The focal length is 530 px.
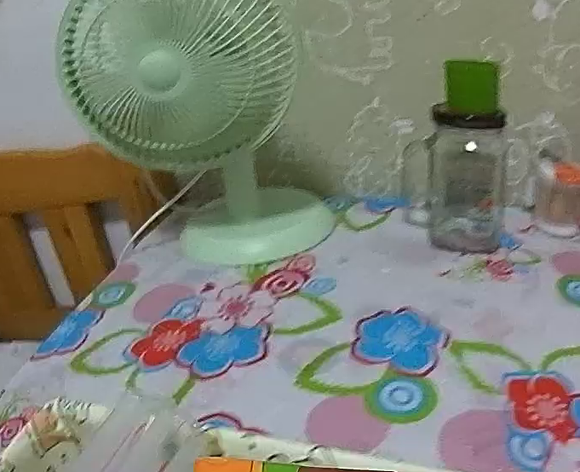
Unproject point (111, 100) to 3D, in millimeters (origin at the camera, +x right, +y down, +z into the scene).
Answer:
(-151, -125, 431)

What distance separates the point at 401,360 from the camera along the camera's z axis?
0.363 m

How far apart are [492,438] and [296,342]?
0.551 ft

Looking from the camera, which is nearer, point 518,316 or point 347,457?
point 347,457

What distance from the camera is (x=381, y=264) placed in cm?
49.6

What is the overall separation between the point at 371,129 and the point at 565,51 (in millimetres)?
250

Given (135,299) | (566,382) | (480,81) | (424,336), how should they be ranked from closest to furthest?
(566,382), (424,336), (480,81), (135,299)

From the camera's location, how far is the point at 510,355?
0.354m

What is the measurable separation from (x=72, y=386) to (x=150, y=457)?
0.895ft

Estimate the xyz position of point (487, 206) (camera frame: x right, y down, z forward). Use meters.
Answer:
(0.182, -0.035, 0.470)

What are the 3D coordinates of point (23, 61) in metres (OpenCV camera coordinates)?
(-0.380, -0.284, 0.680)

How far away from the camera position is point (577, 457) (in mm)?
261

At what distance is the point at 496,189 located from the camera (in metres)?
0.466

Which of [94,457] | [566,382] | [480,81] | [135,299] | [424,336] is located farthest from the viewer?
[135,299]

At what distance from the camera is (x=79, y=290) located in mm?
815

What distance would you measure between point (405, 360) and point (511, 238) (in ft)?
0.790

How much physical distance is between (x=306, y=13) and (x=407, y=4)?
114 mm

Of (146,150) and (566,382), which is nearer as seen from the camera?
(566,382)

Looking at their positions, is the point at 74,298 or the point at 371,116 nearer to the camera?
the point at 371,116

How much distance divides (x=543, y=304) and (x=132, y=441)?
37.3 centimetres

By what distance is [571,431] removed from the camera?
0.281 meters

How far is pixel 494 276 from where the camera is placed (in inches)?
17.97

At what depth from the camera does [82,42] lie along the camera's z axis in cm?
41.3
